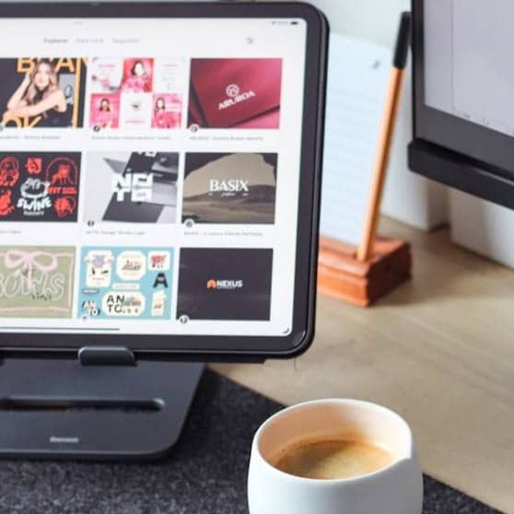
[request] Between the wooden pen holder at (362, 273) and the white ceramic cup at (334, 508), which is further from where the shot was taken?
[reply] The wooden pen holder.
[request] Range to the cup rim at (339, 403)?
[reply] 96.5 cm.
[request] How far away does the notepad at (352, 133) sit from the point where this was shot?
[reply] 120.2 cm.
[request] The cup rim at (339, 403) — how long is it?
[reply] 7.7 cm.
